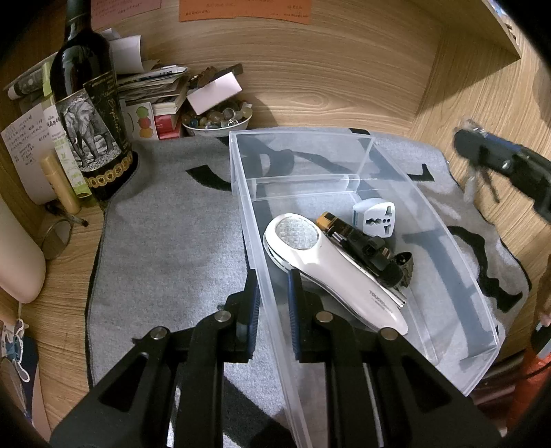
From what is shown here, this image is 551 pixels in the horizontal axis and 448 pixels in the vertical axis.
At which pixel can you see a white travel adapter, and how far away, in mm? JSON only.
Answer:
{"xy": [375, 215], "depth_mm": 184}

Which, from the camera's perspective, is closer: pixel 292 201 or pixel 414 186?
pixel 414 186

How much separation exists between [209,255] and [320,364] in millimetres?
131

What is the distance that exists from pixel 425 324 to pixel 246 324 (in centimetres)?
18.8

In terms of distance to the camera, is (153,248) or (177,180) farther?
(177,180)

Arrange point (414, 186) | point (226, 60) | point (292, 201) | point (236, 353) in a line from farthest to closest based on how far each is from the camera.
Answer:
point (226, 60) > point (292, 201) > point (414, 186) > point (236, 353)

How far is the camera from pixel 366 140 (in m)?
0.206

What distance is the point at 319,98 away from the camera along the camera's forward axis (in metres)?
0.349

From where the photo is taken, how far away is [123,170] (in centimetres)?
18.2

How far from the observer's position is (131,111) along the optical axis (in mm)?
187

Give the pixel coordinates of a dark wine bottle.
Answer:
[86, 103]

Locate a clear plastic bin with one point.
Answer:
(458, 255)

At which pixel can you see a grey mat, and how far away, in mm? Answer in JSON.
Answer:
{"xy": [165, 241], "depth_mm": 184}

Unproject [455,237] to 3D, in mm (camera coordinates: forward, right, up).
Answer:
(231, 271, -21)

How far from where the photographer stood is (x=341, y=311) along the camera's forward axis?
0.157 m

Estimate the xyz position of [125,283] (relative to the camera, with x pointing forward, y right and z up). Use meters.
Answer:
(0.151, -0.136, -0.055)

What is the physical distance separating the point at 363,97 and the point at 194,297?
45.5 centimetres

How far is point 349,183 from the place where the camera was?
0.821 ft

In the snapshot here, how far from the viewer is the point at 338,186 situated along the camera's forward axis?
0.251 meters

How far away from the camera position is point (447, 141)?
323mm

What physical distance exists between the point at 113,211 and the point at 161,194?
2.39 inches
